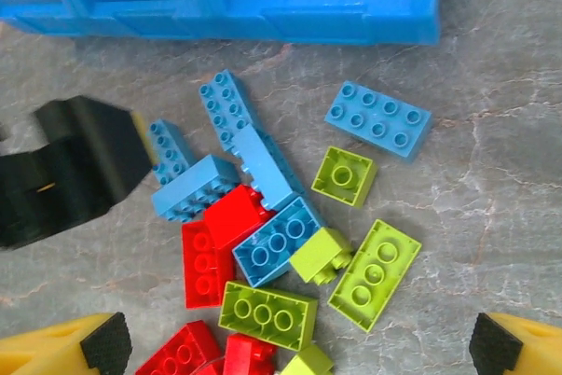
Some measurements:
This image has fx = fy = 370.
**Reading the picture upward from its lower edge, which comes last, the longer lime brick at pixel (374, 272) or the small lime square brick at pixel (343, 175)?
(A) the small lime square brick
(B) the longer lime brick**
A

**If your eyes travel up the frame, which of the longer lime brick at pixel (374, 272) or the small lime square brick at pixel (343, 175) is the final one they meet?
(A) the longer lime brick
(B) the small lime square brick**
B

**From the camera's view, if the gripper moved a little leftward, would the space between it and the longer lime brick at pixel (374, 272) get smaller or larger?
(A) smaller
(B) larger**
B

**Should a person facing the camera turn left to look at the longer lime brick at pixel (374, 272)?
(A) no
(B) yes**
B

